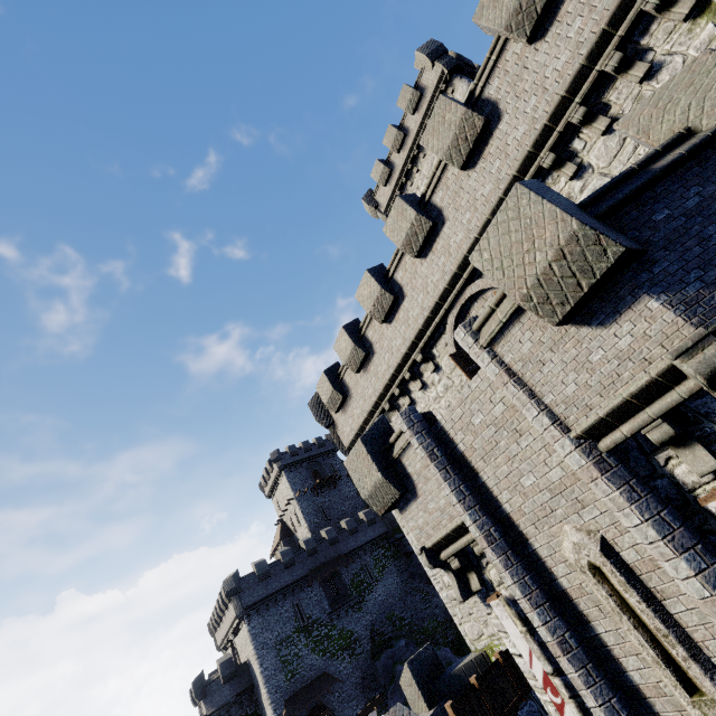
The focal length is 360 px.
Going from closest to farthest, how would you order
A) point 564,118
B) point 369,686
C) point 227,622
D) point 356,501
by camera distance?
1. point 564,118
2. point 369,686
3. point 227,622
4. point 356,501

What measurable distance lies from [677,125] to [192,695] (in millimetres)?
53905

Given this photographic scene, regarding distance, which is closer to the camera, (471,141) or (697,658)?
(697,658)

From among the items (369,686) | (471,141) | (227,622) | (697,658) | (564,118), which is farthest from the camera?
(227,622)

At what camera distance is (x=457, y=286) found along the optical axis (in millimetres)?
11484

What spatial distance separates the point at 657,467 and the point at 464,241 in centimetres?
776

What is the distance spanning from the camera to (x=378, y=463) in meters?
9.38

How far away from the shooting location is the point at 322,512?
5250cm

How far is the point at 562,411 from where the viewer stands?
19.1 feet

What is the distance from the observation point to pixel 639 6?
7117 mm

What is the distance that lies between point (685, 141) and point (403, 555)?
50513 mm

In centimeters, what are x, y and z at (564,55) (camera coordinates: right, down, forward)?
(473, -693, 820)

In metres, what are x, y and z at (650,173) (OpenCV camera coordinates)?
(4.32, -2.71, 5.28)

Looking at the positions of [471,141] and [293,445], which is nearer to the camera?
[471,141]

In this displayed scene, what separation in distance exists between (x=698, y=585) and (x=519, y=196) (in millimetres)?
5745

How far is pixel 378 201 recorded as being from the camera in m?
29.4

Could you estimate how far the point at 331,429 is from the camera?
18.8 meters

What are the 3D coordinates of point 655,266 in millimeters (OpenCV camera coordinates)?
(4090, -1256, 4930)

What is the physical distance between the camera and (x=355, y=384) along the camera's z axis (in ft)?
54.8

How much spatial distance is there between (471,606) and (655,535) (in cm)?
1061

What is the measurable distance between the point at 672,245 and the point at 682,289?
28.3 inches

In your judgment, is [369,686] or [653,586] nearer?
[653,586]

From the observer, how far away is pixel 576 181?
8656mm
